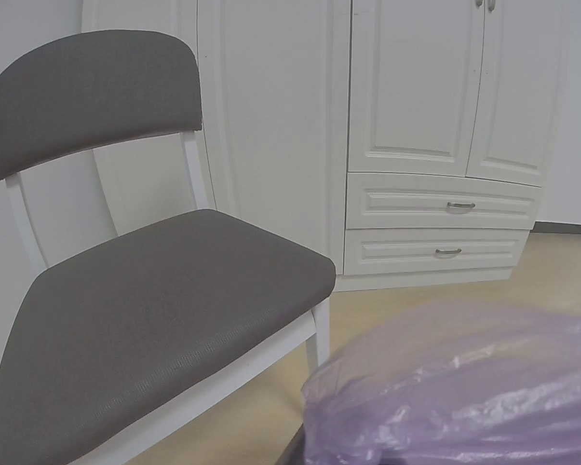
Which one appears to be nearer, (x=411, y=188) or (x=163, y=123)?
(x=163, y=123)

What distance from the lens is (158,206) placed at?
0.788 metres

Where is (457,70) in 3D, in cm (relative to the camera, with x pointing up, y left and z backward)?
(49.5, -45.0, -56.5)

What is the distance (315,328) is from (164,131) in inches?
17.33

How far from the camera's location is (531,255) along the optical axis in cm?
101.3

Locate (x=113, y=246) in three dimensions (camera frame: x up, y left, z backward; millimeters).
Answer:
(-13, 294, -381)

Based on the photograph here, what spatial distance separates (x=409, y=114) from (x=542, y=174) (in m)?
0.595

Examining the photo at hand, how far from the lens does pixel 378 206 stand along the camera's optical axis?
751mm

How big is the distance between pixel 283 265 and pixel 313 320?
0.078 m

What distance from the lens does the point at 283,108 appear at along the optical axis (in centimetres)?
66.0

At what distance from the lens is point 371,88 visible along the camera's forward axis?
2.037ft

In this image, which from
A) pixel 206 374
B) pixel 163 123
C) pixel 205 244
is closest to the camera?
pixel 206 374

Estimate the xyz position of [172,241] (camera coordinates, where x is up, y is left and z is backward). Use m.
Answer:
(-0.009, 0.176, -0.367)

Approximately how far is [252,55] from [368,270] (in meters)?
0.761

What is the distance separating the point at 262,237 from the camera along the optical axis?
35.5 centimetres

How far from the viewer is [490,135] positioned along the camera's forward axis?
2.053 ft

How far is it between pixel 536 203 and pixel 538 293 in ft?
1.341

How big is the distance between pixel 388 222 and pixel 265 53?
1.993ft

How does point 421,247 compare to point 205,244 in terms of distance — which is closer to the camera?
point 205,244

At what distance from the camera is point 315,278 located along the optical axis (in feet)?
0.824

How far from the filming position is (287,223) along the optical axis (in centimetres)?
79.7

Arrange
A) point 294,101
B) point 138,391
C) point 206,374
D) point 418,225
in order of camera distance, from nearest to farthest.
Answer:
1. point 138,391
2. point 206,374
3. point 294,101
4. point 418,225
